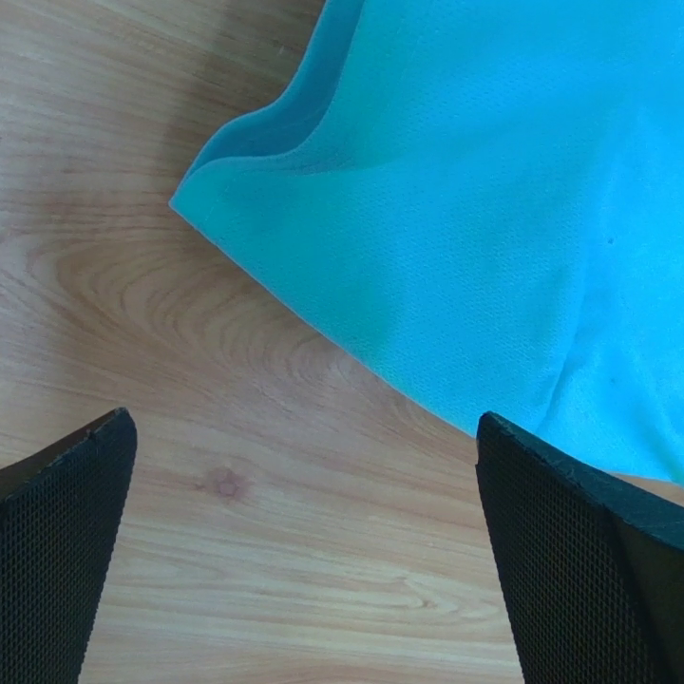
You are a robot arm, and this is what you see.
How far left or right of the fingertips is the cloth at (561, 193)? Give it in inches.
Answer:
3.0 inches right
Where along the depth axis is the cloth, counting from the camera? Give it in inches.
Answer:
About 7.3 inches
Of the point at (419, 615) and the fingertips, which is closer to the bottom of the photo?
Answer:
The point at (419, 615)
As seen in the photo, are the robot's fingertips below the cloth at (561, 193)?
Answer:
Yes
